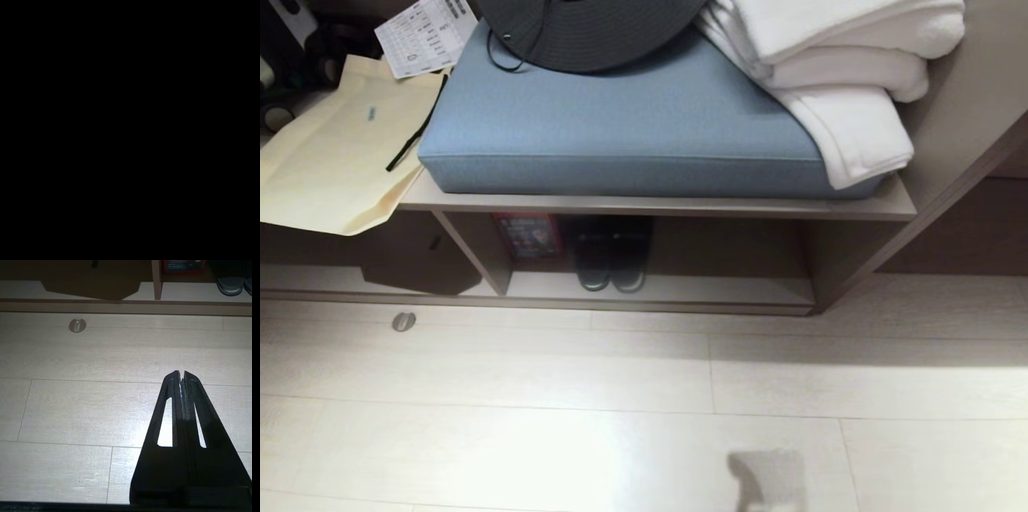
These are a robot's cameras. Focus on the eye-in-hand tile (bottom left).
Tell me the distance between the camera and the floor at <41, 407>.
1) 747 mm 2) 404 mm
1)
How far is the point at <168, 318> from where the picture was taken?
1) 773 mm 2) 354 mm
1)
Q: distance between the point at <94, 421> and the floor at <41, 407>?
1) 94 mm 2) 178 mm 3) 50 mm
2)
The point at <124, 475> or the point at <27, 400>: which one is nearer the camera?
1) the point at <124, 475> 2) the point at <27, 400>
1)
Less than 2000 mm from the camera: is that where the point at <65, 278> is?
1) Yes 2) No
1)
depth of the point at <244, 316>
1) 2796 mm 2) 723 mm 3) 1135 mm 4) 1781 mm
2)
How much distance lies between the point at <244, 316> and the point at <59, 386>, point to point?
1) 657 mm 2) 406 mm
1)
